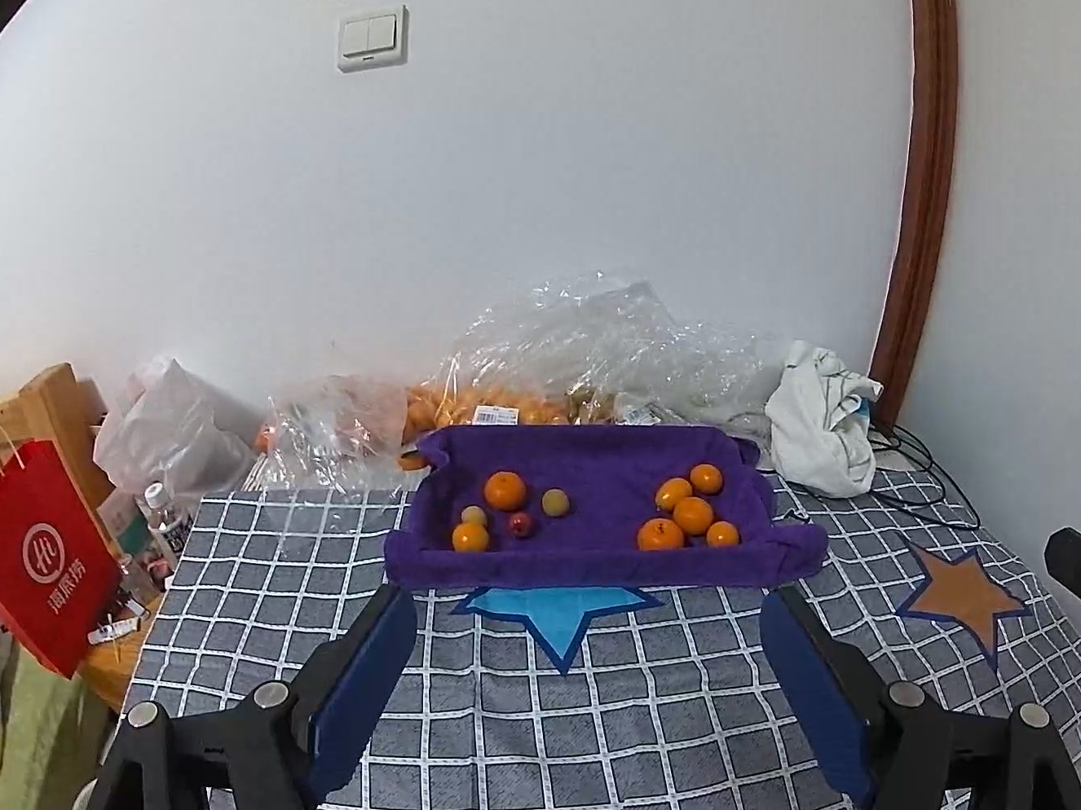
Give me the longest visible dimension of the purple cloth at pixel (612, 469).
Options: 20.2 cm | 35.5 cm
35.5 cm
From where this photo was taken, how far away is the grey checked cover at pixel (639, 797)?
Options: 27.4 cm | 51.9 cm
27.4 cm
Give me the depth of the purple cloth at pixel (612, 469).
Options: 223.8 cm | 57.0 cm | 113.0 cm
57.0 cm
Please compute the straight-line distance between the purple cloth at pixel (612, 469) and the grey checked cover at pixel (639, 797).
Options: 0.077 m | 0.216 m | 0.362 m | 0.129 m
0.362 m
